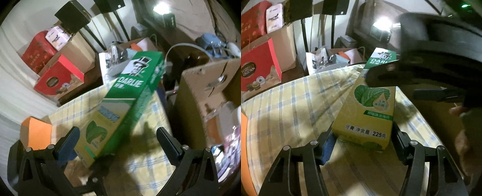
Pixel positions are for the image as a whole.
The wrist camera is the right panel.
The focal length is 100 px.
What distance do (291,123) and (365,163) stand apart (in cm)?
12.1

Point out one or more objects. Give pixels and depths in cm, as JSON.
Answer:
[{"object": "toothpaste box", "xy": [369, 113], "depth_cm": 9.8}, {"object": "checked cloth", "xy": [291, 107], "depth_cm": 14.0}]

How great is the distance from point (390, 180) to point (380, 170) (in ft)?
0.072

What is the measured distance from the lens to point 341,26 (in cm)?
75.0

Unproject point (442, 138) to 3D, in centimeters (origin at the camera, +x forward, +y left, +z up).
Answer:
(14.7, -17.4, -8.7)

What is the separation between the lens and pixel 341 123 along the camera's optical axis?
9.0 cm

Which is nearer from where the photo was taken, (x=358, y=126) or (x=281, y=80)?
(x=358, y=126)

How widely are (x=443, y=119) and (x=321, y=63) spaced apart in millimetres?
510

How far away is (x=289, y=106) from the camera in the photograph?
140 mm

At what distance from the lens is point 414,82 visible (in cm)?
6.2

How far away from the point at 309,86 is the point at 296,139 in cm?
10.5

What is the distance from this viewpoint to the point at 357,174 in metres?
0.096

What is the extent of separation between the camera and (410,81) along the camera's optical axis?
0.063 m

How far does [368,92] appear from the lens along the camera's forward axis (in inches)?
4.66

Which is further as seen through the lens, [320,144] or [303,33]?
[303,33]

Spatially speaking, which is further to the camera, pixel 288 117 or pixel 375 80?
pixel 288 117

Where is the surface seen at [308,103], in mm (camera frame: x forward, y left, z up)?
(151, 88, -10)

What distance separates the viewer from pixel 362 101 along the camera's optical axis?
4.27 inches
